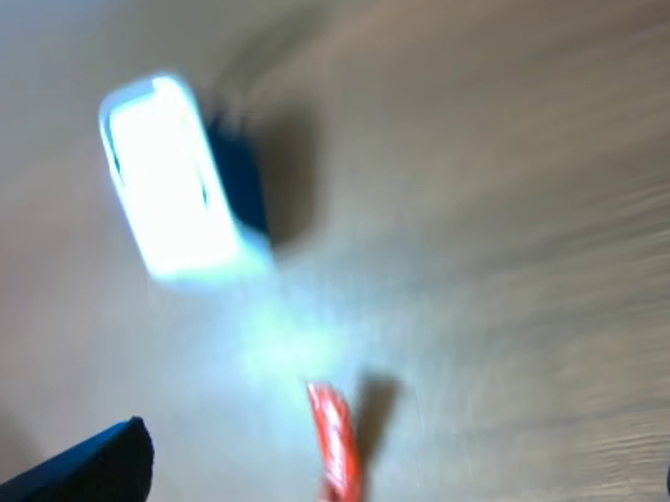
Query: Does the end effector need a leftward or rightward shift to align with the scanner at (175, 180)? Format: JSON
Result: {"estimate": "left"}
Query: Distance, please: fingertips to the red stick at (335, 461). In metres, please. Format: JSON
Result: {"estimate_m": 0.296}
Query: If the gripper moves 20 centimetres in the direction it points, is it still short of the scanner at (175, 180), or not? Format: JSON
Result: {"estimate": true}
